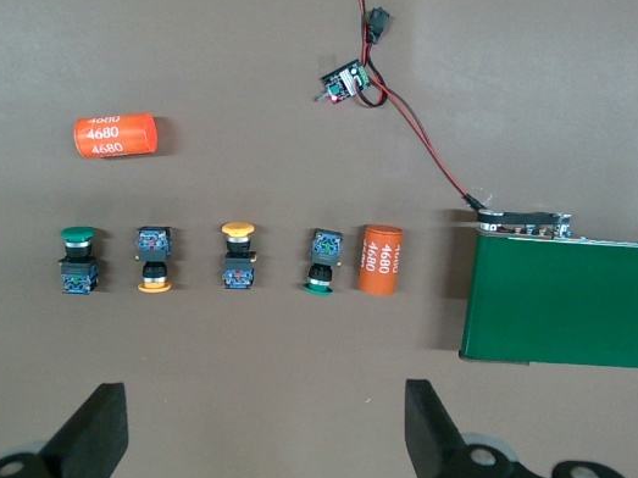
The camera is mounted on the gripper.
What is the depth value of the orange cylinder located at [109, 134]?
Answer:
52.7 cm.
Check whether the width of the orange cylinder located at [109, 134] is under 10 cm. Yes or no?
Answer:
Yes.
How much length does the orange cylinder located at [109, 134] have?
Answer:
8.9 cm.
